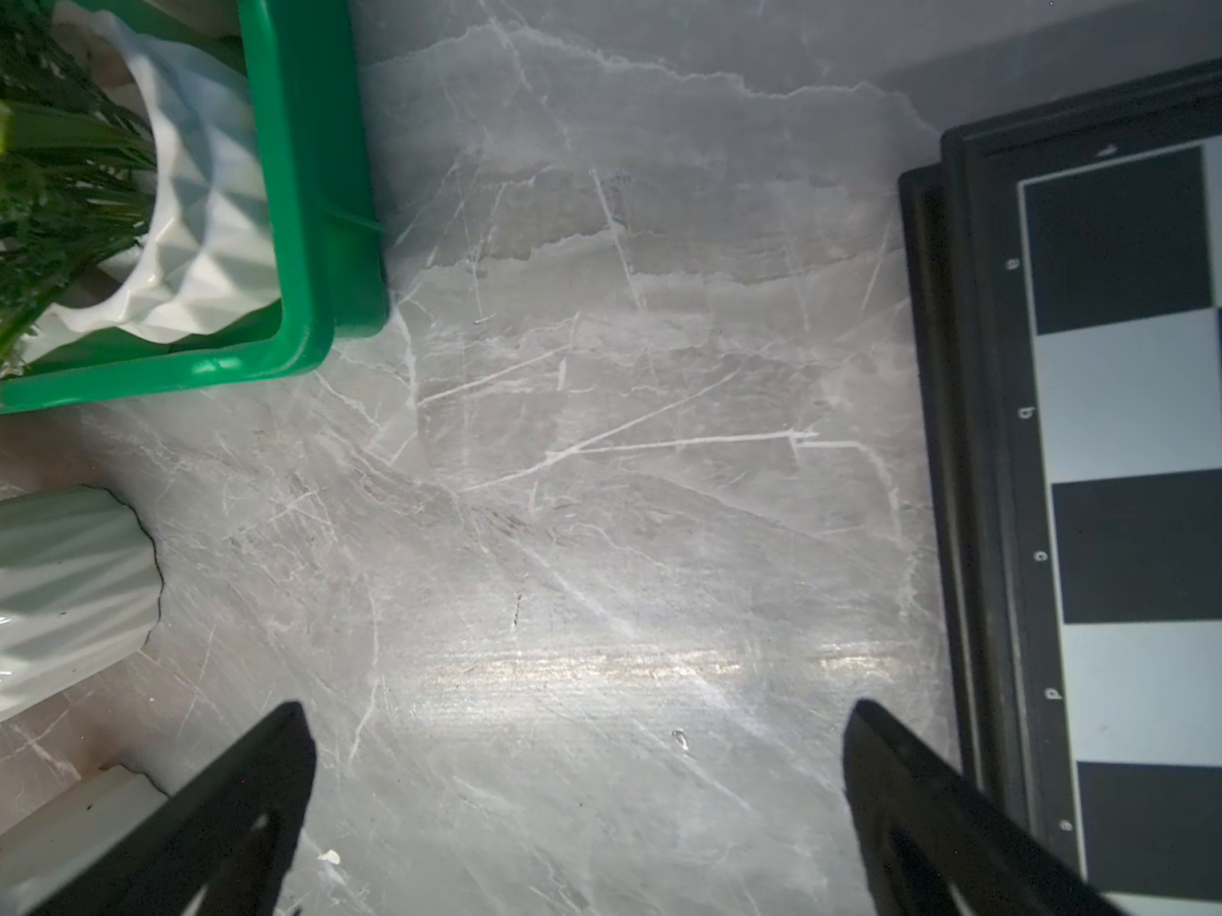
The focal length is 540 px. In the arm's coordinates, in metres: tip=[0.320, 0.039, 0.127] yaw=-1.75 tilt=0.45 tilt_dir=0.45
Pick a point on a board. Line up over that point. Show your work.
Board: pixel (1156, 452)
Spot straight below the gripper: (664, 534)
Gap right in the picture ≈ 0.124 m
Gap up in the picture ≈ 0.041 m
Picture right, in the arm's axes = (cos(yaw), sin(yaw)) = (cos(-1.75), sin(-1.75)) = (-0.178, -0.984)
Picture up, in the arm's axes = (-sin(yaw), cos(yaw)) = (0.984, -0.178)
Move = gap right · picture right + gap up · picture up = 0.124 · (-0.178, -0.984) + 0.041 · (0.984, -0.178) = (0.018, -0.129) m
New position = tip + move = (0.320, 0.039) + (0.018, -0.129) = (0.338, -0.090) m
Distance to move = √(0.018² + (-0.129)²) = 0.130 m
Lined up before moving (within 0.02 m)? 0.130 ≥ 0.02, so no
